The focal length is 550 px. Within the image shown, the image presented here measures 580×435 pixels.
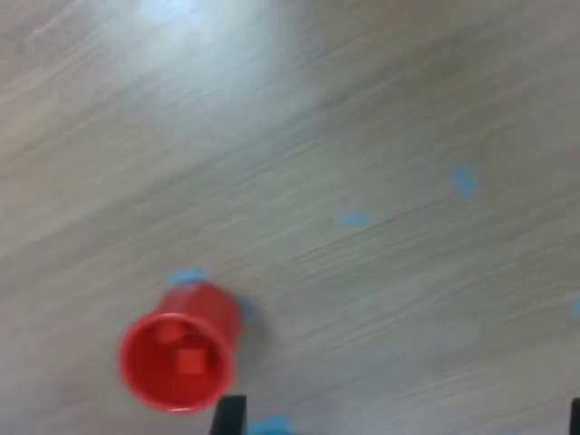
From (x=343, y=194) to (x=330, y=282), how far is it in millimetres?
83

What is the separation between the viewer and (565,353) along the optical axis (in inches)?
19.46

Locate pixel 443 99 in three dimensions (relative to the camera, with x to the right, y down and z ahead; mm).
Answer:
(119, -93, 430)

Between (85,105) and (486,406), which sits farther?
(486,406)

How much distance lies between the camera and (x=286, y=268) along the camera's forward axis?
49.2 centimetres

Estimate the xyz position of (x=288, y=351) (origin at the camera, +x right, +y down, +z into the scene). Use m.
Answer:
(0.000, 0.124, 0.520)

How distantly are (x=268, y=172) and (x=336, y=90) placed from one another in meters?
0.087

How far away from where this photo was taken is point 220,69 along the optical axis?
1.440 feet

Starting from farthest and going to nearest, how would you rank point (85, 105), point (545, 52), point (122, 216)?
1. point (122, 216)
2. point (85, 105)
3. point (545, 52)

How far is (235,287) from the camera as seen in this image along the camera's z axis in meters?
0.503

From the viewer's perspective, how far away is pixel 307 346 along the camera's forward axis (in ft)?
1.695

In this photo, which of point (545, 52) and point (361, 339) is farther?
point (361, 339)

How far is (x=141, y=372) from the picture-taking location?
18.38 inches

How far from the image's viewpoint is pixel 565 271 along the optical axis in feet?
1.536

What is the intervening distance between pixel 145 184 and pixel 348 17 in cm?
21.6

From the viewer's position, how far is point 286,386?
53.4cm

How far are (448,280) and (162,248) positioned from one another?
0.253m

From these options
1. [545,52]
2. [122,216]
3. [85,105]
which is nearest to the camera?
[545,52]

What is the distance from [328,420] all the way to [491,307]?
19.0cm

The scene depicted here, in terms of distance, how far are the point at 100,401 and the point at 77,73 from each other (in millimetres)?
320

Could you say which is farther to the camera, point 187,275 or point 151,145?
point 187,275

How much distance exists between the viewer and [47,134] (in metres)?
0.472

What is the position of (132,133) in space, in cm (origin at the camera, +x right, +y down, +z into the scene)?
(-13.0, -7.1, 46.4)
